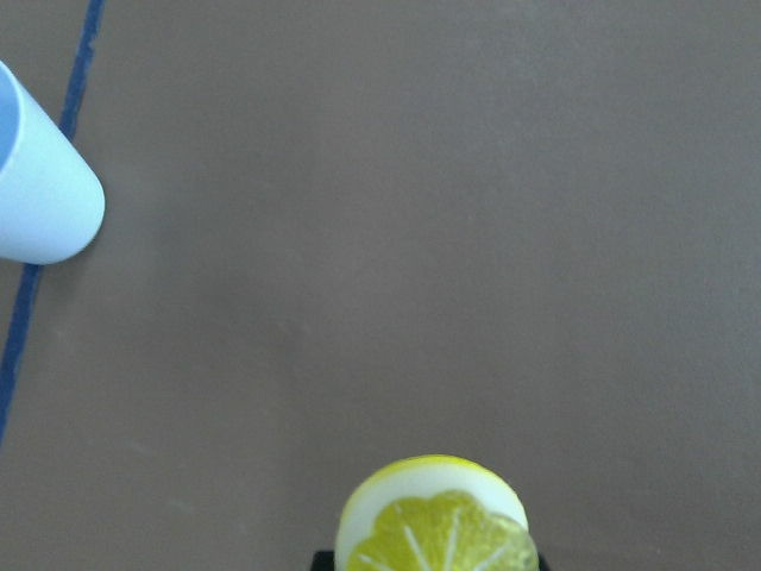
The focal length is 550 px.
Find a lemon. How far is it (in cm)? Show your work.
Location: (436, 512)
Opposite edges: (343, 513), (524, 513)
Span in the image = 524 - 343 = 181 px
Real span ~ 3.9 cm
Distance = focal length * real span / span in the image = 550 * 3.9 / 181 = 11.9 cm
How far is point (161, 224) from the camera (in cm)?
28.4
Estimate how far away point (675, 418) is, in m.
0.255
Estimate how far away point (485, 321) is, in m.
0.268
